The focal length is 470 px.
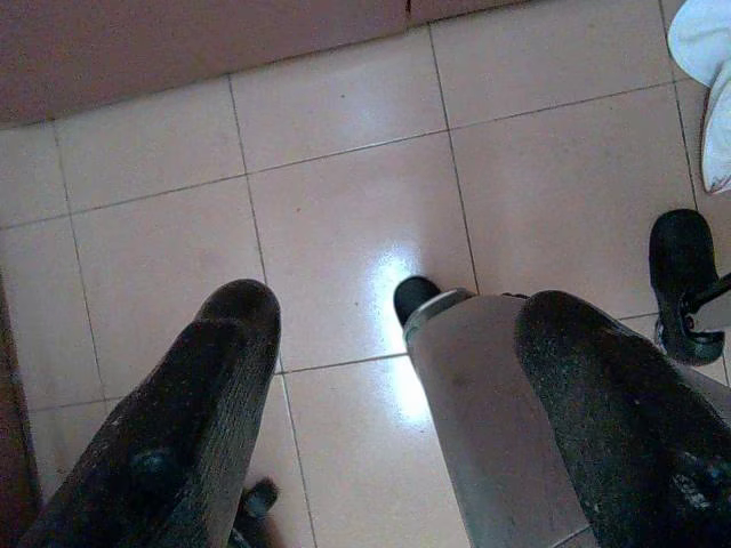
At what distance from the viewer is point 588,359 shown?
7.6cm

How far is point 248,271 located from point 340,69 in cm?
31.0

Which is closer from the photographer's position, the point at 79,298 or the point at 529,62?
the point at 529,62

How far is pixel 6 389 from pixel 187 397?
83.5 centimetres

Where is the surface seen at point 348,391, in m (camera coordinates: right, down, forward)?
(-0.024, 0.172, 0.660)

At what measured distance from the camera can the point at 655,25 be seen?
585 millimetres

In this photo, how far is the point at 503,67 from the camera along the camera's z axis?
1.982 feet

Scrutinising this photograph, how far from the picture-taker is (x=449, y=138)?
2.047ft

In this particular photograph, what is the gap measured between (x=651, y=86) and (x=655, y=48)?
4.7 centimetres

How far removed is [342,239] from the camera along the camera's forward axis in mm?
653

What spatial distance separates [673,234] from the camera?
0.588 meters

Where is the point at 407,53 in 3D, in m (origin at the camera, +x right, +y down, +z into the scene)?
(0.055, -0.292, 0.608)

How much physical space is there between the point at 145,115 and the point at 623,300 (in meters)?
0.719

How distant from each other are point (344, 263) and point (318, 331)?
10.6cm

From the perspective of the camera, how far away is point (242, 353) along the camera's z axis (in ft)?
0.241

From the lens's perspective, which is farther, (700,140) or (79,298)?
(79,298)

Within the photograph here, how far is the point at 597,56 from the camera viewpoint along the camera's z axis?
59.6cm

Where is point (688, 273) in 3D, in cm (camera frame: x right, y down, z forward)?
(41.2, 0.2, 57.8)

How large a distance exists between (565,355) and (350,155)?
0.586 metres

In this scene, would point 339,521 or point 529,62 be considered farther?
point 339,521

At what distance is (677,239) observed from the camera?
1.921 ft
